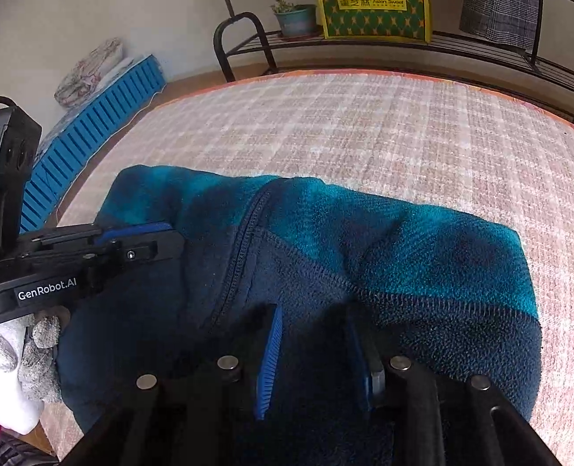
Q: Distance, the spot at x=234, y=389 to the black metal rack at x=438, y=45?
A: I get 92.6 cm.
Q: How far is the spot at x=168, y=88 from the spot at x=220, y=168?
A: My estimate is 182.3 cm.
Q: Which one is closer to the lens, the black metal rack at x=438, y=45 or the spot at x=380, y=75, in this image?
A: the spot at x=380, y=75
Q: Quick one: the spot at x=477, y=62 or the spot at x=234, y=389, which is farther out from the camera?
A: I think the spot at x=477, y=62.
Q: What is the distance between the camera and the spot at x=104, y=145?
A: The depth is 139.0 cm.
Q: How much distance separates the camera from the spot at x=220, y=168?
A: Approximately 27.8 cm.
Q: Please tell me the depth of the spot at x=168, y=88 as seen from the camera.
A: Looks like 160.5 cm.
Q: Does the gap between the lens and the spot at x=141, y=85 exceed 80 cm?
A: yes
